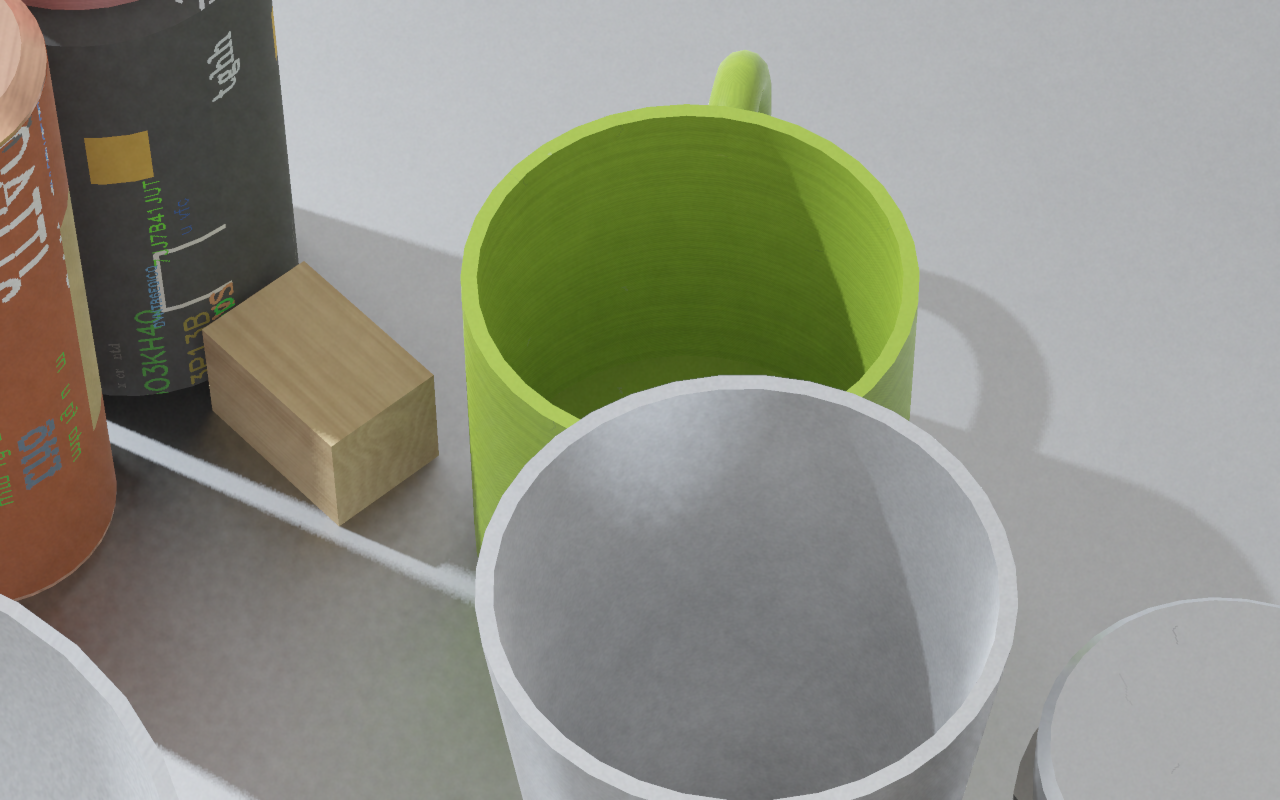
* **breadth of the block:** 4.9 cm.
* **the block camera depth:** 85.3 cm.
